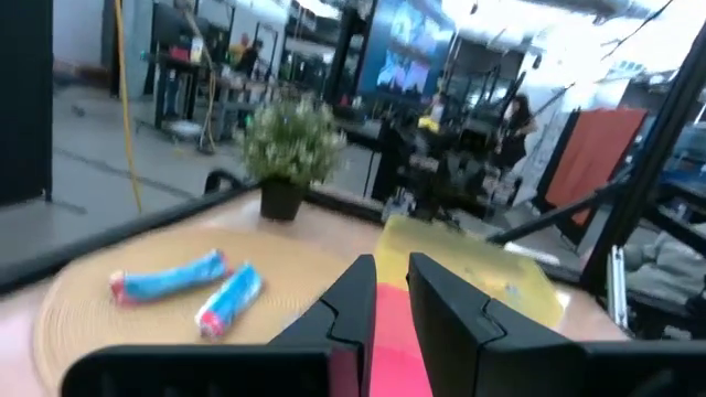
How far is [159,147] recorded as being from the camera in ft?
11.772

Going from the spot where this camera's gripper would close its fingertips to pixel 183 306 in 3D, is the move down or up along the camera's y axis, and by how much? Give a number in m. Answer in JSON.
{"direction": "down", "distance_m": 0.086}

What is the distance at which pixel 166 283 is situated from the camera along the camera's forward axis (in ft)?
1.191

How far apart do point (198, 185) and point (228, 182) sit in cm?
240.7

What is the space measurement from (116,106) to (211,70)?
1.942m

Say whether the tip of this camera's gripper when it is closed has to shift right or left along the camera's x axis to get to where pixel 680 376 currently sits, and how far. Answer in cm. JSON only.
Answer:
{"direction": "right", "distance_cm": 2.3}

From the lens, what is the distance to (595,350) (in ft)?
0.116

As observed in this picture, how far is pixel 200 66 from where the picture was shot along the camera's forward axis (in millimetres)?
3705

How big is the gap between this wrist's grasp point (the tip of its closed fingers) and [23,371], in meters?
0.304

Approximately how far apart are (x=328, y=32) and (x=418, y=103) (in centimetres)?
311.3

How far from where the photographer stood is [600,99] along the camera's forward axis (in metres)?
4.197

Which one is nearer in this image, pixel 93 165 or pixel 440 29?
pixel 440 29

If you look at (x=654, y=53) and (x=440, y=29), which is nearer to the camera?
(x=440, y=29)

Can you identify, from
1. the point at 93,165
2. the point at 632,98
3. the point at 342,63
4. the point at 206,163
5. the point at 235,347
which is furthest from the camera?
the point at 632,98

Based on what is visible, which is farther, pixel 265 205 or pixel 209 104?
pixel 209 104

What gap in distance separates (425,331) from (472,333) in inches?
1.10

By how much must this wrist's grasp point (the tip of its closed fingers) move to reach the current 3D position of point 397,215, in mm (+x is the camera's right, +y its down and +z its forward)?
(70, 6, 580)

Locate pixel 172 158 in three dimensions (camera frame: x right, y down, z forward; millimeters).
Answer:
(-1739, -419, 3369)

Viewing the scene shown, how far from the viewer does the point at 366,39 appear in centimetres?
111.2

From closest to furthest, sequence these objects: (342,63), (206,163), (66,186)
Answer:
(342,63), (66,186), (206,163)

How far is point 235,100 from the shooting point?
3899 millimetres

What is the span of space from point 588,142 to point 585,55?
1.029 meters

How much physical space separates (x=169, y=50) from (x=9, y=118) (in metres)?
2.393

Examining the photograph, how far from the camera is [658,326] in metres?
0.687

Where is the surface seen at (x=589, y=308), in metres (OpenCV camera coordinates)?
(0.427, 0.194, 0.647)

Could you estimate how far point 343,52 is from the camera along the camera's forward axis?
127.9 centimetres

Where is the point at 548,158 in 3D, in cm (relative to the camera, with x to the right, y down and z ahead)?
(263.7, -60.5, 485.7)
